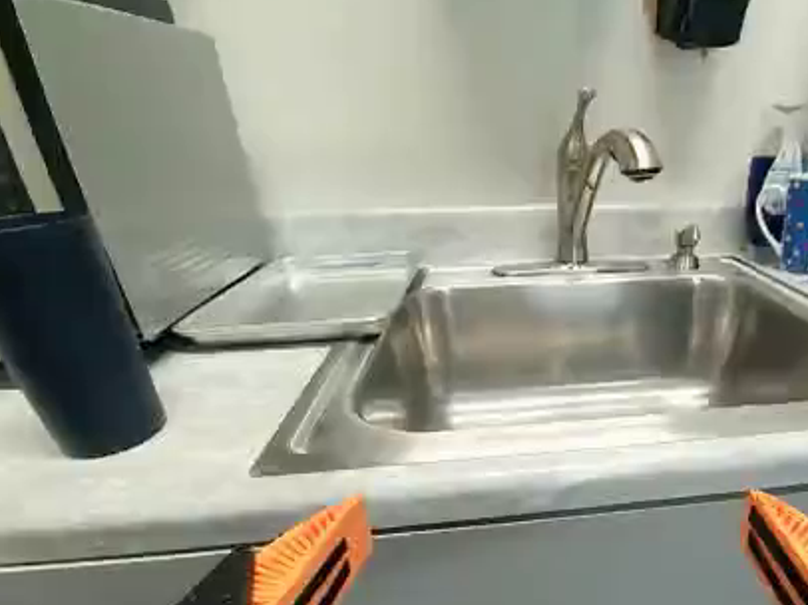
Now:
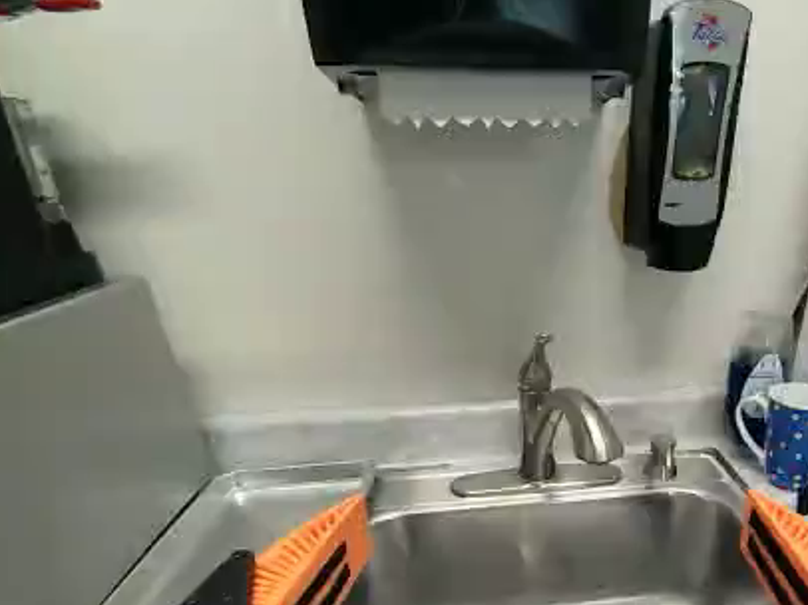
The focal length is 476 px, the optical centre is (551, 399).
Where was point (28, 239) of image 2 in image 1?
out of view
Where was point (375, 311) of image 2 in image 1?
[419, 99]
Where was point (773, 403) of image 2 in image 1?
[792, 182]
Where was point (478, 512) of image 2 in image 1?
[518, 289]
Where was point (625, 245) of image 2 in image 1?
[657, 35]
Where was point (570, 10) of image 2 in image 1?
out of view
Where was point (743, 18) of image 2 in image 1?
out of view
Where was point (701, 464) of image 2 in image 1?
[721, 264]
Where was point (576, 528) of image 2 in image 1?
[606, 309]
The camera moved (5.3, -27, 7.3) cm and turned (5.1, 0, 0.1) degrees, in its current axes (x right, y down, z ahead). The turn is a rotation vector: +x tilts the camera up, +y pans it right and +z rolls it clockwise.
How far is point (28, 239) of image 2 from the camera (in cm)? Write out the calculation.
Match in image 1: out of view, so can't triangulate
Depth by eye ≈ 45.2 cm
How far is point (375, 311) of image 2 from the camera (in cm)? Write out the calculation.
Match in image 1: (419, 99)
Lens distortion: small
With the camera's turn undone = (419, 99) rotated by (-5.1, 0, -0.1) degrees = (425, 155)
Disparity in y = 155 - 311 = -156 px
Pixels from centre = 155 - 399 = -244 px
Depth = (focal length * move down - pixels from centre * move ahead) / disparity = (476 * (-27) - (-244) * 7.3) / (-156) = (-12852 - (-1781.2)) / (-156) = -11070.8 / (-156) = 71.0 cm
